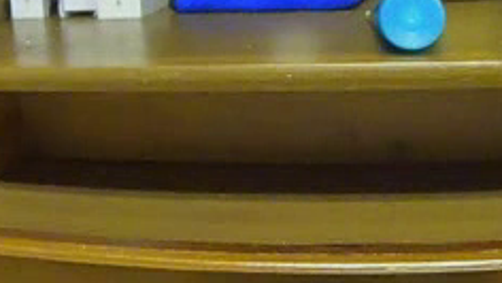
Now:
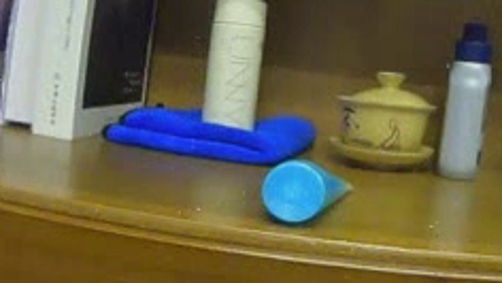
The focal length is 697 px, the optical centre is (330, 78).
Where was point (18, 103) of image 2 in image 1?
out of view
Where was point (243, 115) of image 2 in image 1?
out of view
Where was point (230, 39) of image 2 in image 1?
out of view
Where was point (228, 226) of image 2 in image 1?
[347, 64]
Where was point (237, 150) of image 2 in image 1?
out of view
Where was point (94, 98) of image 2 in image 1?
out of view
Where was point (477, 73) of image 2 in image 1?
out of view
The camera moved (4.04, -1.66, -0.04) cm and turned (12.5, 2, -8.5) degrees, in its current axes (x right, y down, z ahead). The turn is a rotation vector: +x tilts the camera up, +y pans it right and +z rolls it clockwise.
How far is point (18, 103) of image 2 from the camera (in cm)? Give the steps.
Match in image 1: out of view, so can't triangulate
Depth by eye ~ 50.4 cm
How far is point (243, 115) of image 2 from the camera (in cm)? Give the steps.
Match in image 1: out of view, so can't triangulate
Depth by eye ~ 57.4 cm
